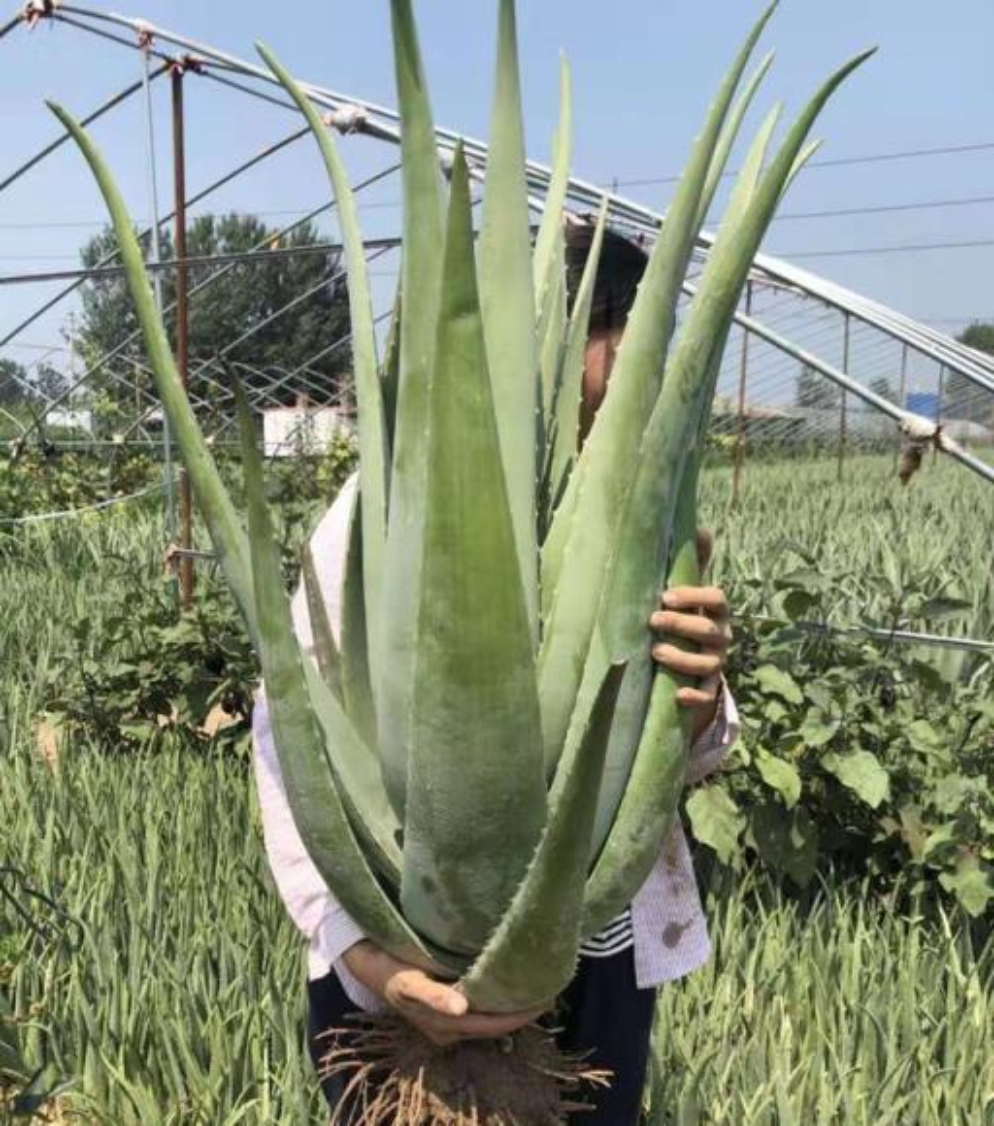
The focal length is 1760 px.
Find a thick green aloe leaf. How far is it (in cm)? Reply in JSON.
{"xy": [659, 501], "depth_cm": 138.4}
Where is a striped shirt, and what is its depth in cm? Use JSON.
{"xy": [334, 932], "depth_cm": 178.6}
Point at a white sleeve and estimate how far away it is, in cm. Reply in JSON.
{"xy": [268, 777], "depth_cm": 190.6}
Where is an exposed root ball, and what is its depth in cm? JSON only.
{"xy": [453, 1078], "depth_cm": 155.0}
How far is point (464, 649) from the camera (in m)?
1.325
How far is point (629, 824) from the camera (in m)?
1.409
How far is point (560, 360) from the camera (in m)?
1.545
